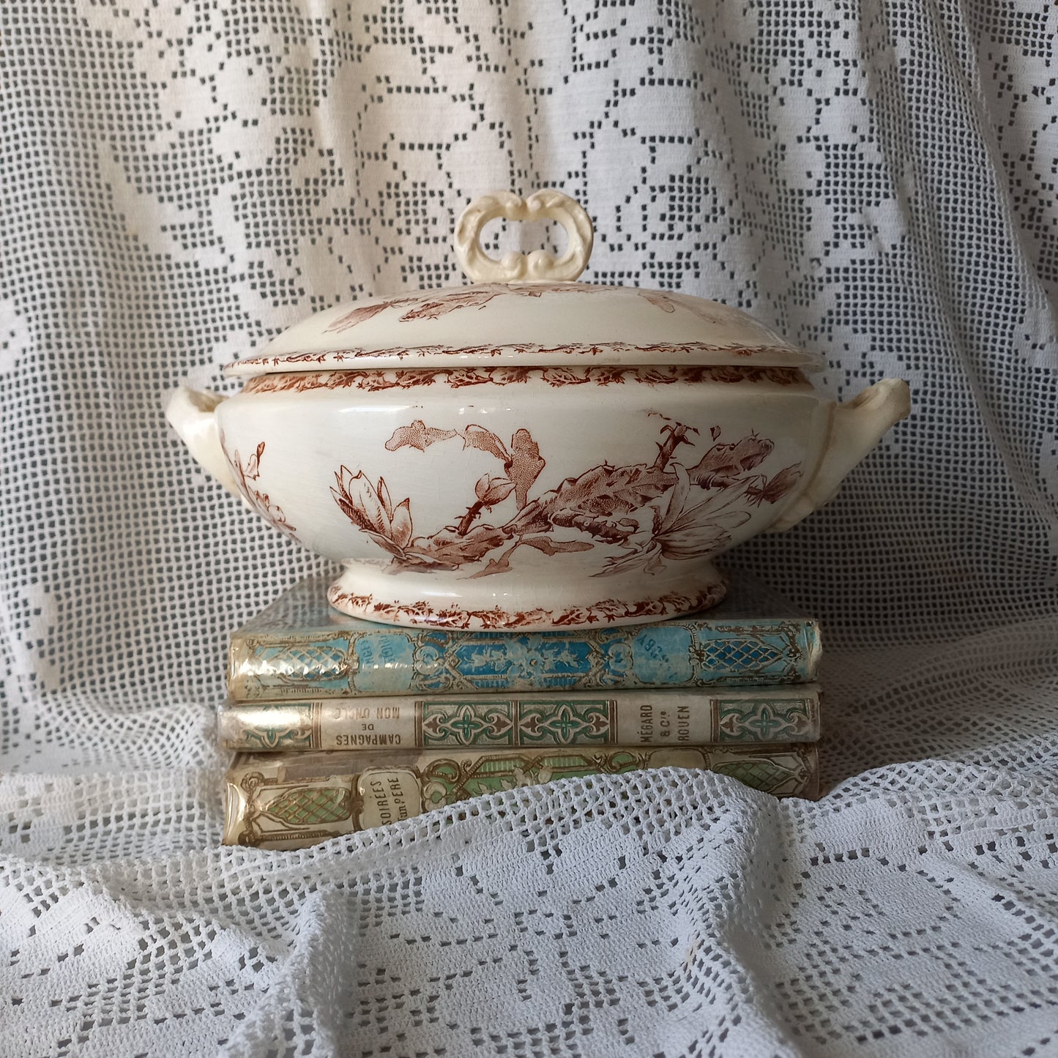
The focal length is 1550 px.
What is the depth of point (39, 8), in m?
0.699
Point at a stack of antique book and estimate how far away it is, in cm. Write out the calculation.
Position in the image: (503, 709)
Opposite edges: (223, 730), (816, 684)
Size in the image = sqrt((816 - 223)^2 + (730 - 684)^2) = 595 px
True size ≈ 22.0 cm
Distance from the camera = focal length * true size / size in the image = 1550 * 22.0 / 595 = 57.3 cm
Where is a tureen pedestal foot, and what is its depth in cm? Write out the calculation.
Position in the image: (523, 603)
Opposite edges: (330, 600), (724, 594)
Size in the image = sqrt((724 - 330)^2 + (600 - 594)^2) = 394 px
True size ≈ 14.8 cm
Distance from the camera = focal length * true size / size in the image = 1550 * 14.8 / 394 = 58.2 cm
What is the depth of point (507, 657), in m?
0.574
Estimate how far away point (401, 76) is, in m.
0.741
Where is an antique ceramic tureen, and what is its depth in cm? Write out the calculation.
Position in the image: (527, 439)
Opposite edges: (183, 439), (903, 413)
Size in the image = sqrt((903 - 183)^2 + (439 - 413)^2) = 720 px
True size ≈ 25.7 cm
Distance from the camera = focal length * true size / size in the image = 1550 * 25.7 / 720 = 55.3 cm
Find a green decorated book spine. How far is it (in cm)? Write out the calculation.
Position in the image: (523, 722)
Opposite edges: (219, 725), (816, 713)
Size in the image = sqrt((816 - 219)^2 + (725 - 713)^2) = 597 px
True size ≈ 22.0 cm
Distance from the camera = focal length * true size / size in the image = 1550 * 22.0 / 597 = 57.1 cm
